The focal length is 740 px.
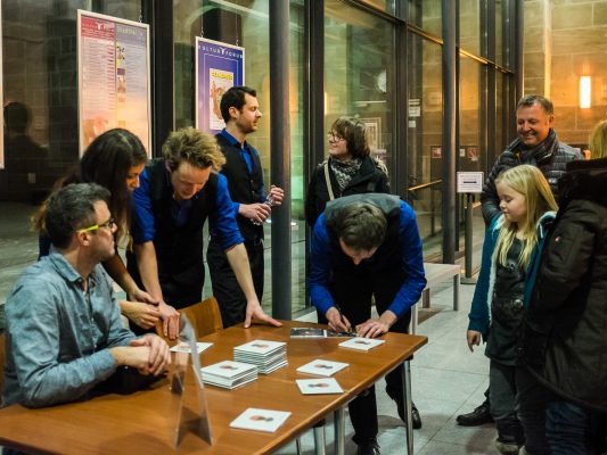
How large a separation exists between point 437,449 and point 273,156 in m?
2.06

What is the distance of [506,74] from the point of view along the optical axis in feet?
43.6

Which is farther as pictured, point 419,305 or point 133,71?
point 419,305

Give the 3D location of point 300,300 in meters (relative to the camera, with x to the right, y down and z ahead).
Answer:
(-0.03, 0.68, 6.86)

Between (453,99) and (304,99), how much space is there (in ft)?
7.88

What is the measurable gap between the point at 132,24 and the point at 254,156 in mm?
1064

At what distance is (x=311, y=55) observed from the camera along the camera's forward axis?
22.1ft

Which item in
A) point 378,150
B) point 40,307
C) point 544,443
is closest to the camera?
point 40,307

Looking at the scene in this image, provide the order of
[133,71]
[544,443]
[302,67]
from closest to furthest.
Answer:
[544,443] → [133,71] → [302,67]

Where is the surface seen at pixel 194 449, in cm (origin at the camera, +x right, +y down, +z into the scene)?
(-29, 58, 194)

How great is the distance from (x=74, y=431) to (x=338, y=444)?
1.01m

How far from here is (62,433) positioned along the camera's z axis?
2030 millimetres

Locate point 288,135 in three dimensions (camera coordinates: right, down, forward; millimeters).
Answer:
(-96, -592, 4804)

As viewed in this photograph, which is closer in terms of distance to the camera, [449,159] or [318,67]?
[318,67]

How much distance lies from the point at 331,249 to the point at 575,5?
40.2 ft

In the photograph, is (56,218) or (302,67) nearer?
(56,218)

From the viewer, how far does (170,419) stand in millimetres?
2142

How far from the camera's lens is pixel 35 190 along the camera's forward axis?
400 cm

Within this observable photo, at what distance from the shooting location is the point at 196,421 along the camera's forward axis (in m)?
1.98

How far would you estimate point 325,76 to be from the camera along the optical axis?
6.99m

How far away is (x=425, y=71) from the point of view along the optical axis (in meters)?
9.51

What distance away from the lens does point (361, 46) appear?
7.93 meters

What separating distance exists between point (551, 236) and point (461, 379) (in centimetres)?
256
